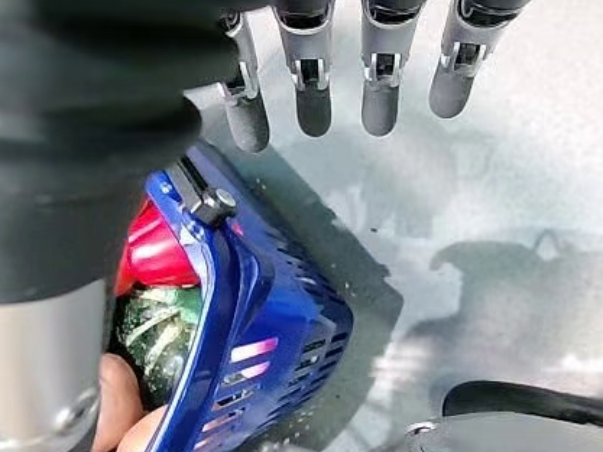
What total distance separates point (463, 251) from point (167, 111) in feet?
1.67

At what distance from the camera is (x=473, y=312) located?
508mm

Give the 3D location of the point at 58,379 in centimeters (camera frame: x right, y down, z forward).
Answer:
(-3.5, 2.3, 7.0)

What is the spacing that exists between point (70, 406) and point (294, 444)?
1.782 ft

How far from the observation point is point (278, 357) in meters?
0.32

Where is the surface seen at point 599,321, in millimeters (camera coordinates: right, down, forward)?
(317, 102, 462)

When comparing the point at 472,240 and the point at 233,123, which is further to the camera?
the point at 472,240

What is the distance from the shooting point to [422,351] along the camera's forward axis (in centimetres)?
52.2

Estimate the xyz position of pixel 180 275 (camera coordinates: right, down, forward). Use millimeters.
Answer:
(-111, 46, 429)

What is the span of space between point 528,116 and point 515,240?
149mm

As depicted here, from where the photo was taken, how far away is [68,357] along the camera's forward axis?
0.07 m

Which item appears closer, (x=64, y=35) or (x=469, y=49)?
(x=64, y=35)

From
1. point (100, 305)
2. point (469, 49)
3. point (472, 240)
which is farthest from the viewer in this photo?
point (472, 240)

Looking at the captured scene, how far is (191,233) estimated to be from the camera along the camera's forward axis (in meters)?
0.24

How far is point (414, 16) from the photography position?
147 millimetres

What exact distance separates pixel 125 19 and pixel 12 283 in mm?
33

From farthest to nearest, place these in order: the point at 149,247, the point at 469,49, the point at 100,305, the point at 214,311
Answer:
the point at 149,247 → the point at 214,311 → the point at 469,49 → the point at 100,305

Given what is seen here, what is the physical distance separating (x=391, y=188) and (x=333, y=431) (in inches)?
12.05

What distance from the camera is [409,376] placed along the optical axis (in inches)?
20.58

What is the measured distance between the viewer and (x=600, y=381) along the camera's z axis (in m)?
0.45

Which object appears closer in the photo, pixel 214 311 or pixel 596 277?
pixel 214 311

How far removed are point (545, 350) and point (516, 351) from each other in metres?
0.03

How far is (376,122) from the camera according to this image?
207 mm
